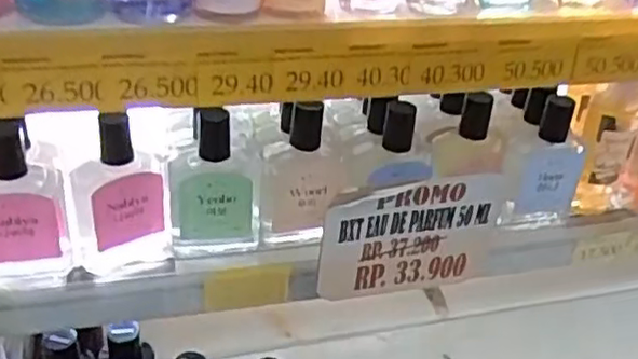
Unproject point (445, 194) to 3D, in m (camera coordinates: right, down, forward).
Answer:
(0.084, 0.010, 0.473)

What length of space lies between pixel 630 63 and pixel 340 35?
0.598ft

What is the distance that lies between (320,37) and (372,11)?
0.258 ft

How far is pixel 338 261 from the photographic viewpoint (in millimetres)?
490

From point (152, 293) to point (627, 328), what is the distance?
58.5cm

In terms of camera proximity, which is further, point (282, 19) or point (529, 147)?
point (529, 147)

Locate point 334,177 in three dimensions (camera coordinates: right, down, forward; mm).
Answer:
(10, -1, 491)

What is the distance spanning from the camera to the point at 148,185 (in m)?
0.47

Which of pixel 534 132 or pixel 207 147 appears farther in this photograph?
pixel 534 132

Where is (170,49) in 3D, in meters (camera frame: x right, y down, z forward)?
(-0.071, -0.062, 0.339)

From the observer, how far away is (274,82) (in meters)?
0.36

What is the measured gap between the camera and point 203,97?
35.5 centimetres

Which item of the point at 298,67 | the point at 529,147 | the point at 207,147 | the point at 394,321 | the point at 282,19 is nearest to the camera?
the point at 298,67

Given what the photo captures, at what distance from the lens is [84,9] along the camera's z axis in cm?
36.8

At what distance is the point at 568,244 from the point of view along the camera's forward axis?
54.5 centimetres

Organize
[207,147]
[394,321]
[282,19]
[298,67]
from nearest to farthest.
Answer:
1. [298,67]
2. [282,19]
3. [207,147]
4. [394,321]

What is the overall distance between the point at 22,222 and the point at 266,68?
200 mm

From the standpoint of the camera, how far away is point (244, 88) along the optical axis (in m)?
0.36

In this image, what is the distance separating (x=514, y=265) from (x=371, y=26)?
0.27 m

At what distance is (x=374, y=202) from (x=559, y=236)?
174 millimetres

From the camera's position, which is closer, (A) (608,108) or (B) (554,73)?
(B) (554,73)

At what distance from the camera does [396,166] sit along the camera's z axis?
487 millimetres

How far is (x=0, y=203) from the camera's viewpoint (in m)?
0.43
